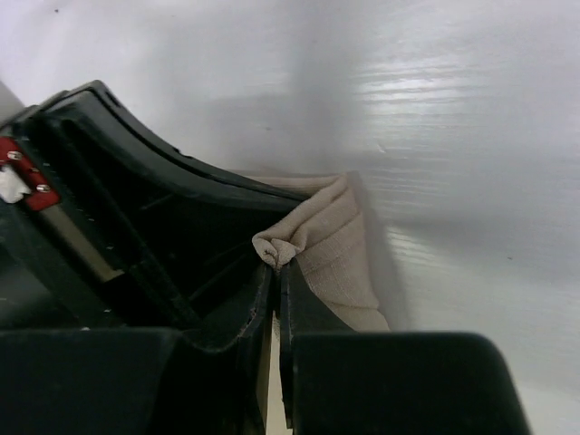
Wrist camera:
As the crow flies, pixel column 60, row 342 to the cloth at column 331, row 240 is 13.0 centimetres.
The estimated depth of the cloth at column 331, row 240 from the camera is 15.8 centimetres.
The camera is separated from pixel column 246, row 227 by 14.2 centimetres.
